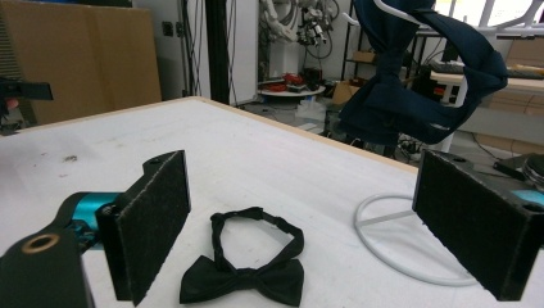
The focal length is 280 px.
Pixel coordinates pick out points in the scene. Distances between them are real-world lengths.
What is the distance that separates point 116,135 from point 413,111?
0.510 metres

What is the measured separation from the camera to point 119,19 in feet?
5.695

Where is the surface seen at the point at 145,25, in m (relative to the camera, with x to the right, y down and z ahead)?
(-0.848, -0.859, 1.855)

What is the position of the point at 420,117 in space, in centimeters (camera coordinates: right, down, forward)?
(9.7, -2.4, 18.3)

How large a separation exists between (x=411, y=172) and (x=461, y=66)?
4.252 feet

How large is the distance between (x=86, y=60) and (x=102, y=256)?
1836mm

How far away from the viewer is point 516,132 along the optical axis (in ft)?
5.030

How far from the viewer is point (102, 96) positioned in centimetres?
179.2

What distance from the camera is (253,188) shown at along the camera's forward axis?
37.1 cm

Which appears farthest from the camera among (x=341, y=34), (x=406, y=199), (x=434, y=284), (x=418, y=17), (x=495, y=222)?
(x=341, y=34)

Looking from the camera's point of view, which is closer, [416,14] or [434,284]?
[416,14]

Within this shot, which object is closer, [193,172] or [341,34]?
[193,172]

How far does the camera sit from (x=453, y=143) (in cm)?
220.5

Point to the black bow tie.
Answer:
(248, 272)

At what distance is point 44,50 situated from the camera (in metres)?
1.524

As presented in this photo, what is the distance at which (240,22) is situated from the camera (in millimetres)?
2353

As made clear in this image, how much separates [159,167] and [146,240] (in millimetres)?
21

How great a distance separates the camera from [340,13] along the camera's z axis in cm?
324.3
